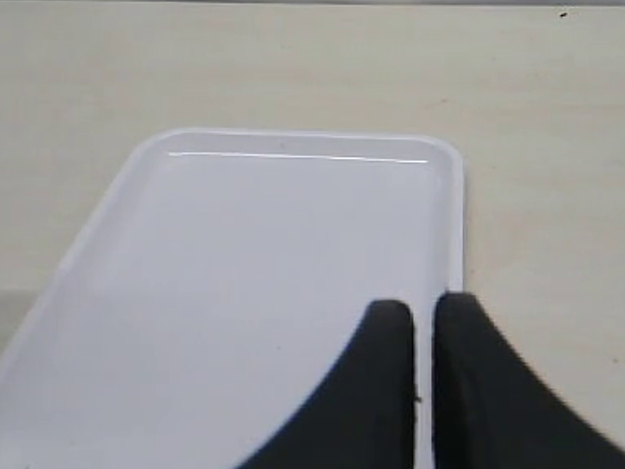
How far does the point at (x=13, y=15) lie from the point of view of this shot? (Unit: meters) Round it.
0.72 meters.
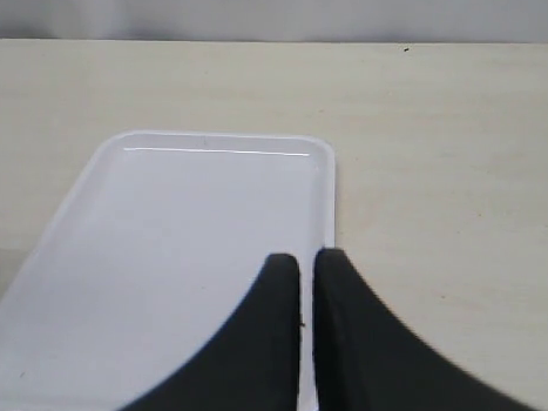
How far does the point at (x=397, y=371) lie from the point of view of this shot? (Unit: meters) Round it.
0.07 meters.
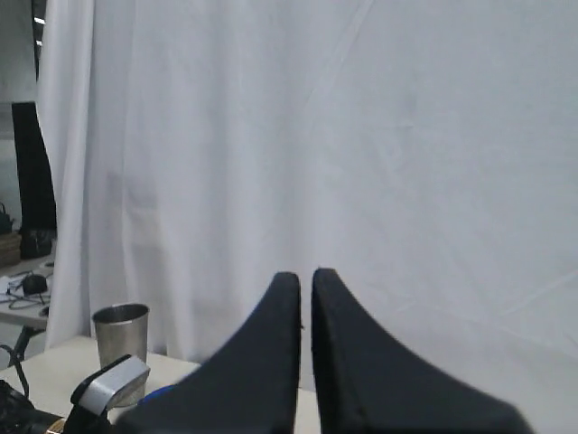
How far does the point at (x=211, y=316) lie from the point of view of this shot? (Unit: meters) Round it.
0.87 meters.
